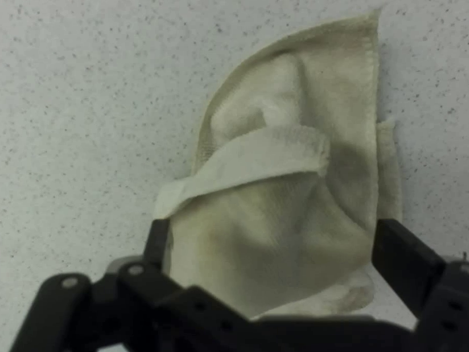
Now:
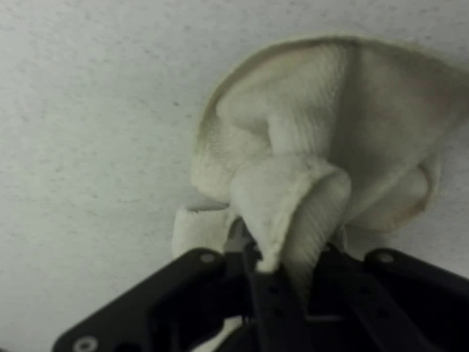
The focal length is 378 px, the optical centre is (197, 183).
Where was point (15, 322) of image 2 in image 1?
out of view
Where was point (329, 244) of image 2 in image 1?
on the gripper
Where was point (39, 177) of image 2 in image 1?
out of view
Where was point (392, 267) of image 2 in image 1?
on the gripper
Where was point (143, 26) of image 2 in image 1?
out of view
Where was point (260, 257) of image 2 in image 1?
on the gripper
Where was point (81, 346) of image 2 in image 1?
on the gripper
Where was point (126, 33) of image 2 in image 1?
out of view
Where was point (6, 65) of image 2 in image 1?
out of view
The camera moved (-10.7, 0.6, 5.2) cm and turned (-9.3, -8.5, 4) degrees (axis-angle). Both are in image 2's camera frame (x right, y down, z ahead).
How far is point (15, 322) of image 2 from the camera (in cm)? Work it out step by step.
Match in image 1: out of view, so can't triangulate
Depth by eye ≈ 36.0 cm
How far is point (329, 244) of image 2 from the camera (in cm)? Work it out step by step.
Match in image 1: it moves with the camera, so can't triangulate
Depth by eye ≈ 13.0 cm
